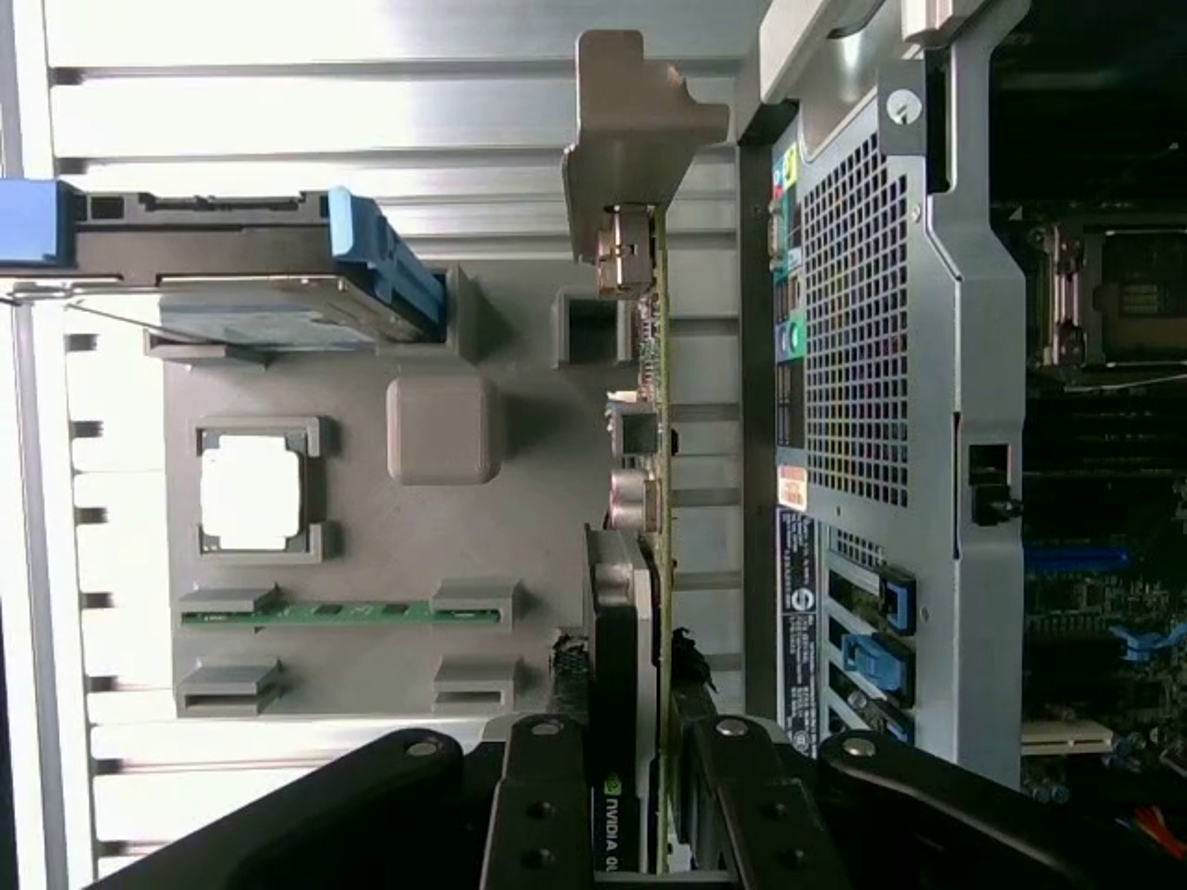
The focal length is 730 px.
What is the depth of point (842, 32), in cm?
25.2
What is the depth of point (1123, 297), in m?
0.323
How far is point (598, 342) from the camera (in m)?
0.303
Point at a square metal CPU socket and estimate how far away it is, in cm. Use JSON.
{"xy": [256, 458], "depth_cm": 31.5}
